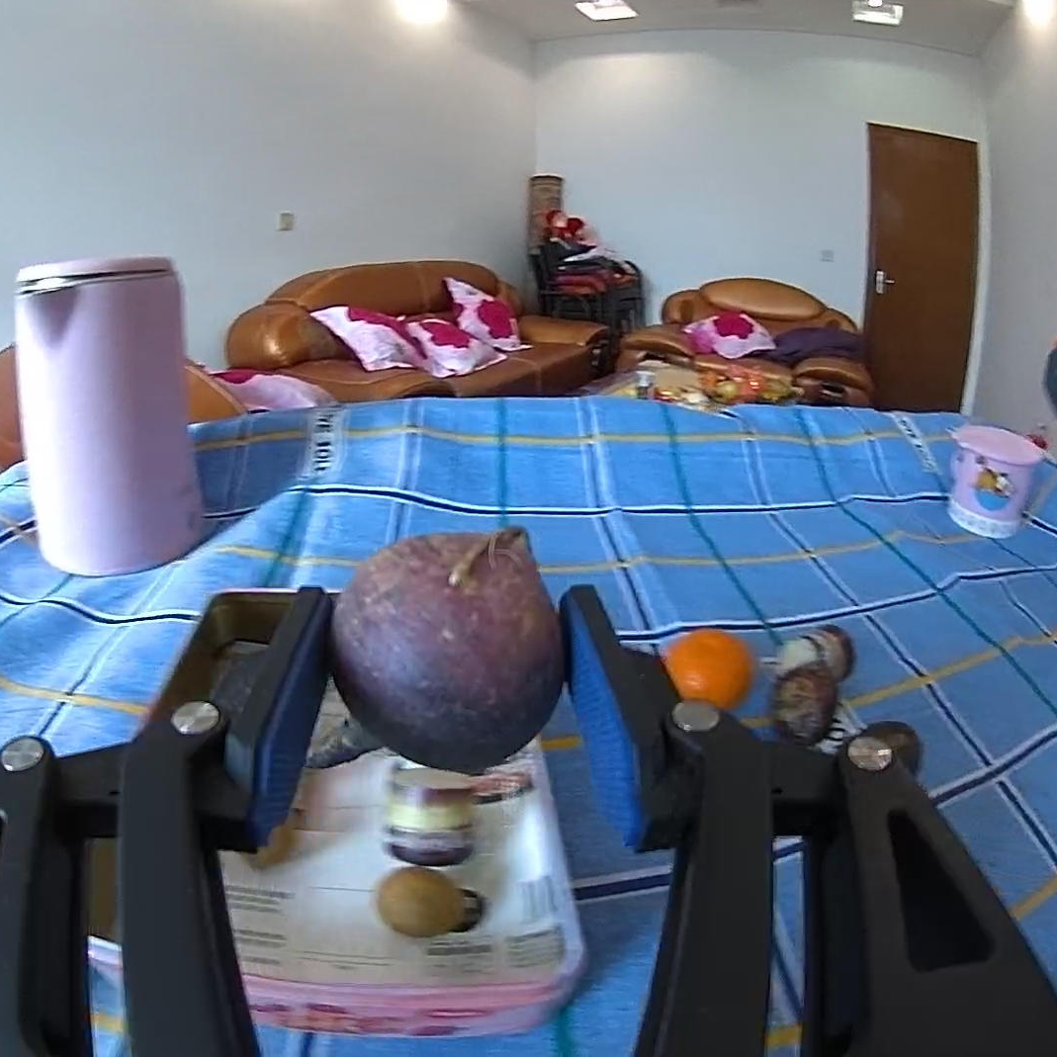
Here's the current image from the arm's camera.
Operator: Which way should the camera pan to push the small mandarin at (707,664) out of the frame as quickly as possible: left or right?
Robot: left
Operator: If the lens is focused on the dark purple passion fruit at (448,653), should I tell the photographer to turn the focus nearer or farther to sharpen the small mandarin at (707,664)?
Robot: farther
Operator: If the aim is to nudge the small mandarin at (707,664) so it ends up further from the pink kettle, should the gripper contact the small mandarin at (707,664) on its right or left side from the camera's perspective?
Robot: left
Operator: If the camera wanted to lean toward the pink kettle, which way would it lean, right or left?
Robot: left
